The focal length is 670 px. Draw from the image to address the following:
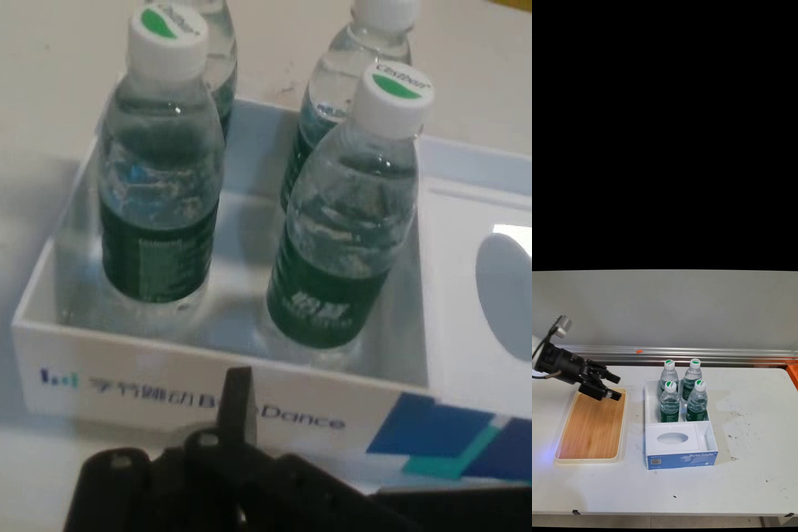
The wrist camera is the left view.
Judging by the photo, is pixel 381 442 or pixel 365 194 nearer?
pixel 365 194

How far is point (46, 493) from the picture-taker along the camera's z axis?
32.9cm

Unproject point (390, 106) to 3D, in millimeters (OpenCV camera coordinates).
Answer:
(50, -64, 268)

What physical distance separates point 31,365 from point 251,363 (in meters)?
0.10

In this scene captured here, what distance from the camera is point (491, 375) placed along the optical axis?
1.088 ft

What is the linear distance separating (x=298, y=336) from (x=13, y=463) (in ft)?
0.51

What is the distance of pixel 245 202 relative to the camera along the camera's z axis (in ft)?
1.57

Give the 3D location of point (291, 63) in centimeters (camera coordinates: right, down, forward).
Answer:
(2.2, -18.2, 60.2)

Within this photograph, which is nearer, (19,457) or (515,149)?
(19,457)

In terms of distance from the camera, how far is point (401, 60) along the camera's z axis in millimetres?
351

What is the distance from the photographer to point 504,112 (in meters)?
0.61

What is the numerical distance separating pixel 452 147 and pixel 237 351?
0.20 meters

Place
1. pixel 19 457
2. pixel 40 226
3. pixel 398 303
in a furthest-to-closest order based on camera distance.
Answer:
1. pixel 40 226
2. pixel 398 303
3. pixel 19 457

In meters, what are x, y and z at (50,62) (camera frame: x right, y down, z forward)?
(-0.171, -0.162, 0.540)

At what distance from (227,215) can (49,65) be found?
20.2 centimetres

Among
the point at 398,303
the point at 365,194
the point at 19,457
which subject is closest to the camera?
the point at 365,194

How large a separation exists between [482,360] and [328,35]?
41.2 centimetres

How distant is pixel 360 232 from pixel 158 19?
12.5 centimetres

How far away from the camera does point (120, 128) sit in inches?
11.42

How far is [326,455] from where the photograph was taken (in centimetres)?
36.3

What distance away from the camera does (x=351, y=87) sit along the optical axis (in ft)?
1.17

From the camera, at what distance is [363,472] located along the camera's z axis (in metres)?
0.36

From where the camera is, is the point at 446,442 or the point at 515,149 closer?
the point at 446,442
